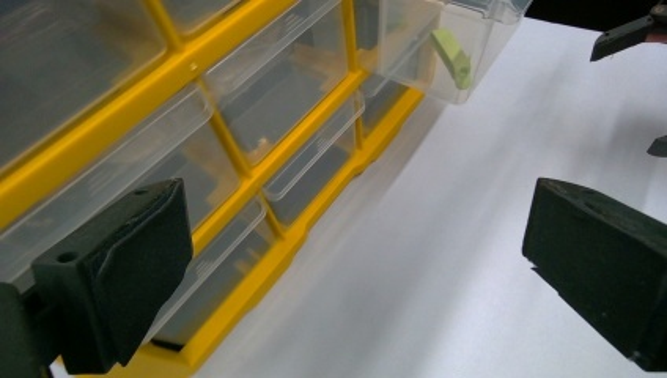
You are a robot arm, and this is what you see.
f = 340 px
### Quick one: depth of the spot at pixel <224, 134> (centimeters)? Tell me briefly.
The camera sees the spot at pixel <224, 134> at a depth of 19.2 centimeters.

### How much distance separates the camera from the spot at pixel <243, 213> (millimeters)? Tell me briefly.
Along the camera's viewing axis, the spot at pixel <243, 213> is 229 millimeters out.

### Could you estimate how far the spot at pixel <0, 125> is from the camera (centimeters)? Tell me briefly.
Looking through the camera, the spot at pixel <0, 125> is about 11.9 centimeters away.

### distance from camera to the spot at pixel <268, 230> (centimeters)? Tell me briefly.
The distance between the lens and the spot at pixel <268, 230> is 28.2 centimeters.

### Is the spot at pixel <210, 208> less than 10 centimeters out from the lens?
no

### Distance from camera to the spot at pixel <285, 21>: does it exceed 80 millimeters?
yes

